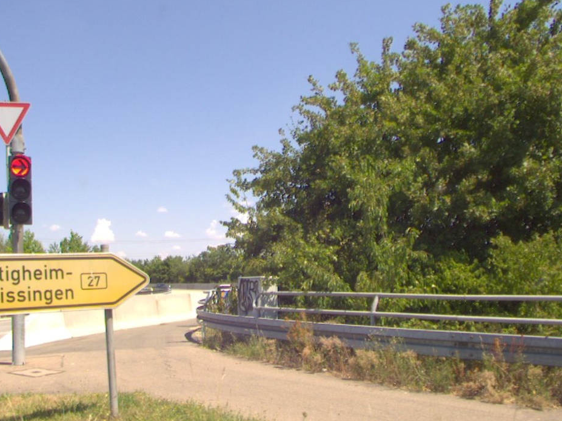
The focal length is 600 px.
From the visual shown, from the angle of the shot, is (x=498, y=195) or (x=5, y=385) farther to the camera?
(x=498, y=195)

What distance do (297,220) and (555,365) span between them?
264 inches

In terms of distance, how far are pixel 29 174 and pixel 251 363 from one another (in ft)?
16.0

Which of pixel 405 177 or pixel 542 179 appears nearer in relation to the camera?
pixel 542 179

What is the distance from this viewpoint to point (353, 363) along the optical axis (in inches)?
302

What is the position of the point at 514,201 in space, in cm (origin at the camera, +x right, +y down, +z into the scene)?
(348, -10, 947)

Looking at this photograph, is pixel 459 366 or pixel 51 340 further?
pixel 51 340

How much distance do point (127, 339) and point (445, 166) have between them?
8225mm

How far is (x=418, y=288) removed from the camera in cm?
960

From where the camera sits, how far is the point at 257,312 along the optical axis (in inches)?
426

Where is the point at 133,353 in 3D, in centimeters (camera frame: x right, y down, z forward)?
(-270, 251, 1054)

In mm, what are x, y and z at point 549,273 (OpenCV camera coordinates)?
(3407, 801, 8007)

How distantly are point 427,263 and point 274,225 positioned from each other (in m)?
3.56

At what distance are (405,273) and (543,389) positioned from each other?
3275 millimetres

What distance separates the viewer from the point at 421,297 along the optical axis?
9.21 metres

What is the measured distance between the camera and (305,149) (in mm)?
13222

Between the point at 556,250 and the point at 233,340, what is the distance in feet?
18.4

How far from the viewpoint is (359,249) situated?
10398 mm

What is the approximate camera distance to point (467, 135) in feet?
35.9

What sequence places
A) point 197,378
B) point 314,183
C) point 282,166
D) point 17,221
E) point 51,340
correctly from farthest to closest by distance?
point 51,340 → point 282,166 → point 314,183 → point 17,221 → point 197,378

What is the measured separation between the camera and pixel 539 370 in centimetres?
652

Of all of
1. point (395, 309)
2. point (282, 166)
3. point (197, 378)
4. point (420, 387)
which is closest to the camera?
point (420, 387)

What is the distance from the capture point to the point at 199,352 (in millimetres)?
10532
